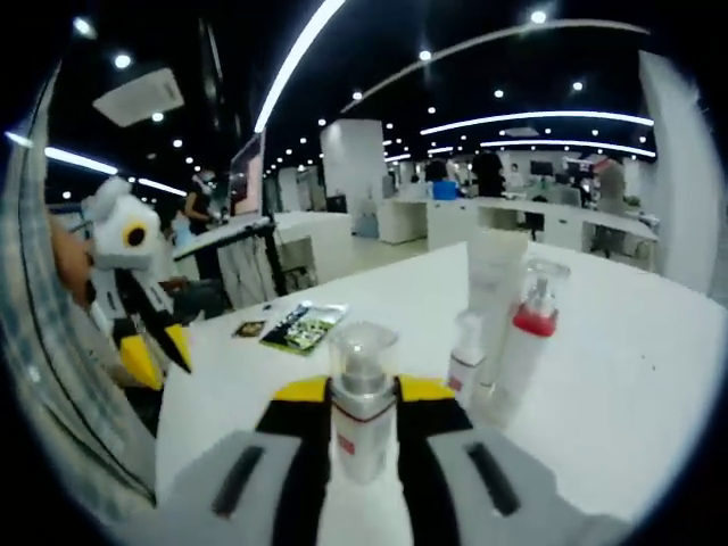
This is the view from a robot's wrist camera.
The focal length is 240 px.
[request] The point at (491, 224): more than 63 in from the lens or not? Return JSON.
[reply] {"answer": true}
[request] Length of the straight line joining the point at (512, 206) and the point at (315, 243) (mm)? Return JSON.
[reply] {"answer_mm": 2055}
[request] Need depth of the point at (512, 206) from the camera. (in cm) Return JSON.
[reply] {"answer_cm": 212.5}
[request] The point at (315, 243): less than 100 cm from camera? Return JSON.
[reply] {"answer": false}
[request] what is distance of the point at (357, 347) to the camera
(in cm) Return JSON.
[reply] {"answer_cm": 9.5}
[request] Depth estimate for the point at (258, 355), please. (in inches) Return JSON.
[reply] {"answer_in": 13.3}
